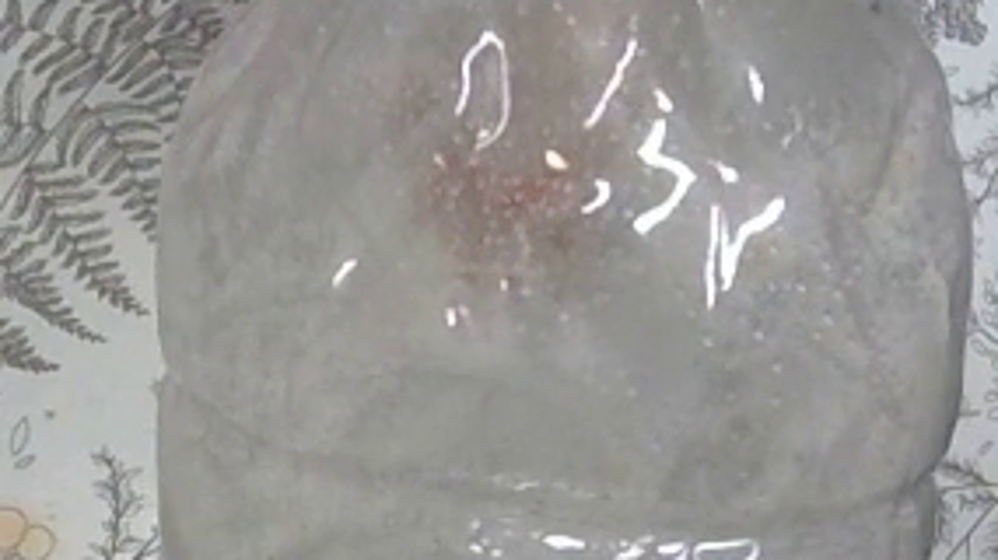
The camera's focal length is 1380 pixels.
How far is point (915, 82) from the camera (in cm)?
8.7
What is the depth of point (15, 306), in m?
0.32
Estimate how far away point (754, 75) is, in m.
0.08
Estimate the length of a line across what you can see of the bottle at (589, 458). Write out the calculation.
Actual size ≈ 5.0 cm
Edge pixels: (162, 458), (936, 458)
Size in pixels = 936 - 162 = 774 px
